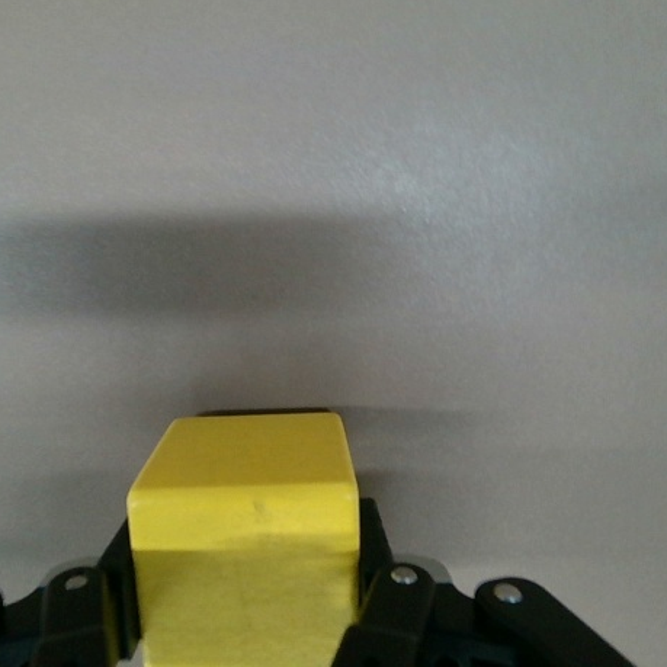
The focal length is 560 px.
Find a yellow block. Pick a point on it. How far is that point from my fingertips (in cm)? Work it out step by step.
Where the fingertips would meet: at (255, 525), depth ~ 16.4 cm
Yellow block: at (241, 500), depth ~ 11.9 cm
Forward = object depth - fingertip depth = 11.9 - 16.4 = -4.5 cm
Right of the fingertips ~ 0.0 cm
Down from the fingertips ~ -2.2 cm
Straight-line distance = sqrt(forward**2 + right**2 + down**2) = sqrt((-4.5)**2 + 0.0**2 + (-2.2)**2) = 5.0 cm
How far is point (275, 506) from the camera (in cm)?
11.8
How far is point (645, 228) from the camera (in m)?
0.157
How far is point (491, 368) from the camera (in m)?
0.164
